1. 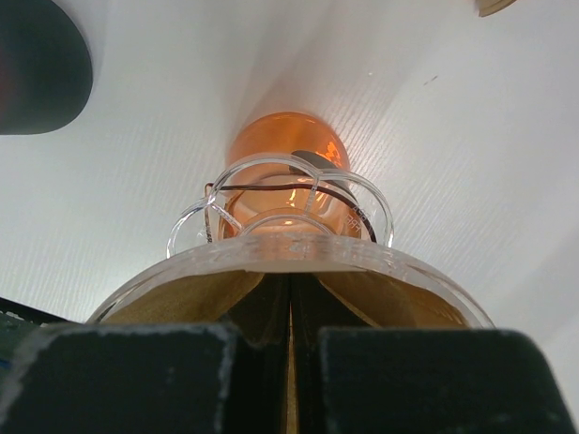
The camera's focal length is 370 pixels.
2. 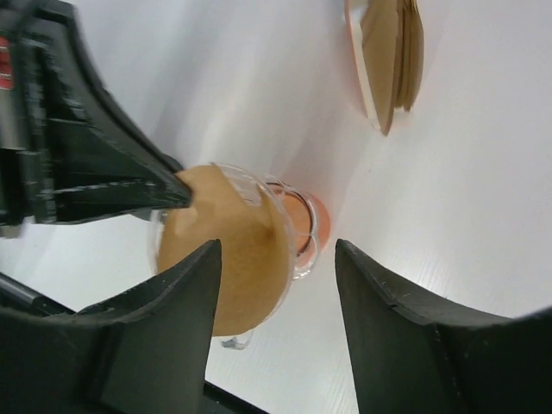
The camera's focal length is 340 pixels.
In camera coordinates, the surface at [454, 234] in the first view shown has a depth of 29.9 cm.
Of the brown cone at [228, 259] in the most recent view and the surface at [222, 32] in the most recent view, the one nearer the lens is the brown cone at [228, 259] in the most recent view.
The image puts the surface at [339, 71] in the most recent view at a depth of 41.5 cm.
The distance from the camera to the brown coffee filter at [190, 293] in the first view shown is 10.0 cm.
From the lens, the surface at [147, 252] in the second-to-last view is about 30.1 cm away.
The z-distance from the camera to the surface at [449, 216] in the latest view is 37.8 cm.
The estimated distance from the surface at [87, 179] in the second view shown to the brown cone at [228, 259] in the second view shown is 10.1 cm.
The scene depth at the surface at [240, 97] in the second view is 43.8 cm.
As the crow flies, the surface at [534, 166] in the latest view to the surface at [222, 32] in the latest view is 41.2 cm.
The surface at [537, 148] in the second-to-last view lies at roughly 27.1 cm from the camera.
